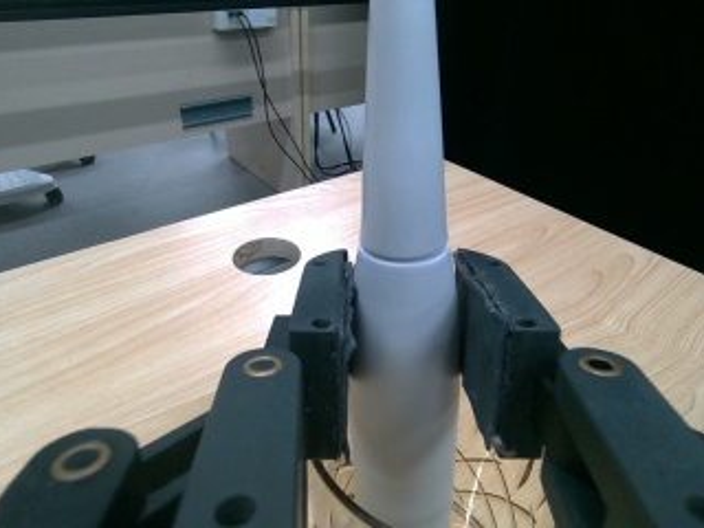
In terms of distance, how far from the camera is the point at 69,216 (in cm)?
148.0

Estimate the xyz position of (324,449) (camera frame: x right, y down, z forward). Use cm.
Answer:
(-0.4, 3.0, 7.7)

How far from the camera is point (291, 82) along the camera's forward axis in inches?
53.93

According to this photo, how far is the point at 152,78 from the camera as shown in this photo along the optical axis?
3.777 feet

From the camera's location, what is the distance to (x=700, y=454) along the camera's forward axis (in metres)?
0.052

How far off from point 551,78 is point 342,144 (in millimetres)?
883

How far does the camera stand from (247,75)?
128.1 centimetres

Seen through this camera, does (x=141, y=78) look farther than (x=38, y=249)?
No

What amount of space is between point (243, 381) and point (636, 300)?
0.323 metres

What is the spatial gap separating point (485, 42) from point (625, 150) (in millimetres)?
480

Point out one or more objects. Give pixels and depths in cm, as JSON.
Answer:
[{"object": "toothbrush handle", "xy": [403, 331], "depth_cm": 9.1}]

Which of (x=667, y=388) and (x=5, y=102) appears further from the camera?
(x=5, y=102)

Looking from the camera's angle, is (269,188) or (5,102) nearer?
(5,102)

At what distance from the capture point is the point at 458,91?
4.343 feet

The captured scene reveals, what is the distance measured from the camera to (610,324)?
0.296m

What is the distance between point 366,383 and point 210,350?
192 millimetres

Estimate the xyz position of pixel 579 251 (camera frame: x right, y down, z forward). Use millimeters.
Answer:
(174, -9, 364)

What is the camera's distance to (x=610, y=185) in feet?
3.475
